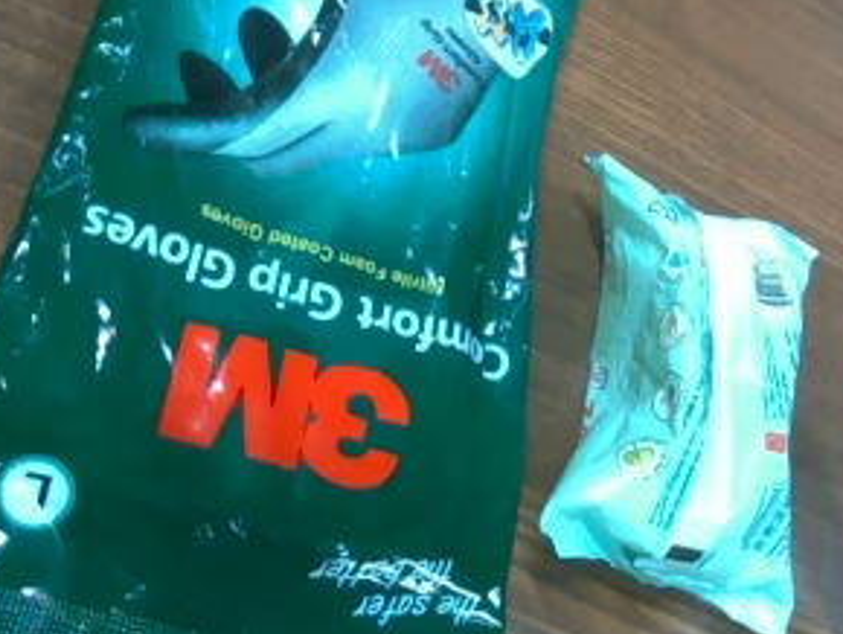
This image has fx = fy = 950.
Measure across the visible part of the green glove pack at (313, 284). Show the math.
Actual size ≈ 13.0 cm
Edge pixels: (16, 233), (526, 321)
Size in pixels = √((526 − 16)² + (321 − 233)²) = 518 px
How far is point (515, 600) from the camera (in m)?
0.252
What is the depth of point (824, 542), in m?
0.299
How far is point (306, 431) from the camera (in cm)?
22.4
